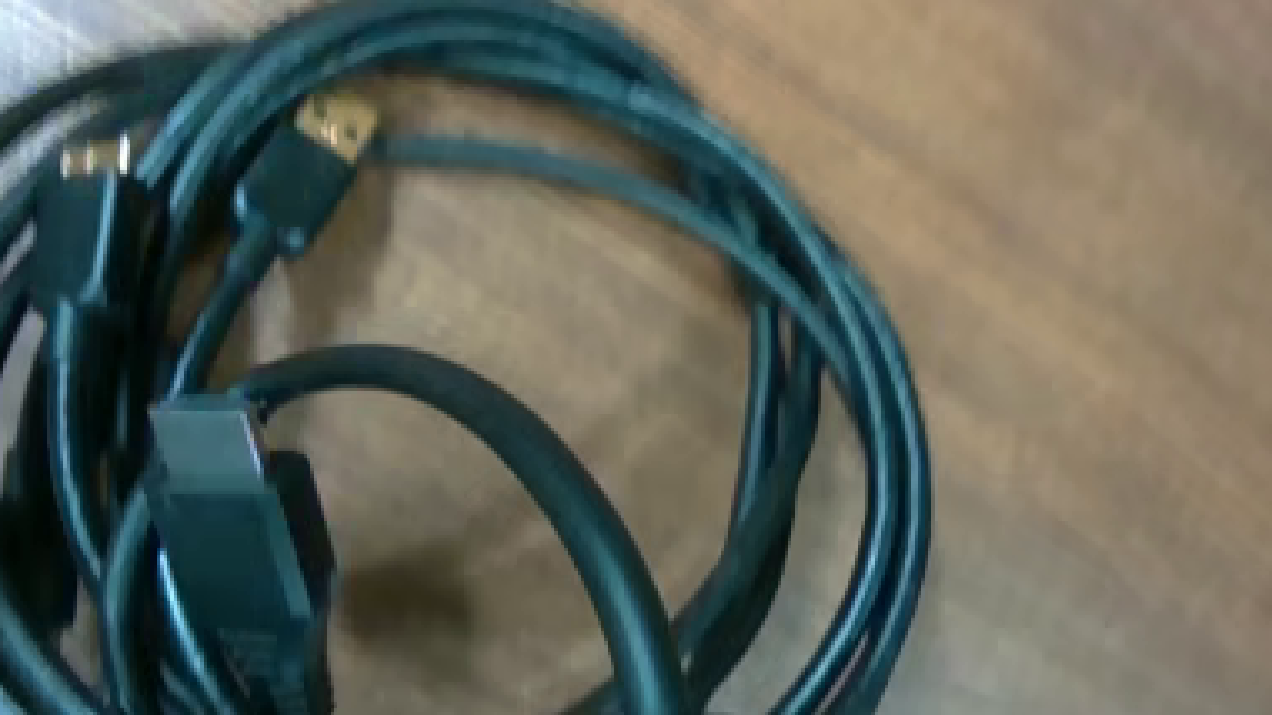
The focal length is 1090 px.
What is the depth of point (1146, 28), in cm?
25.1
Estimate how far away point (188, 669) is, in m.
0.146
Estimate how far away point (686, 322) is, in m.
0.211
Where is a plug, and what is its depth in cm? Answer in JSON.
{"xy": [235, 502], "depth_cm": 13.5}
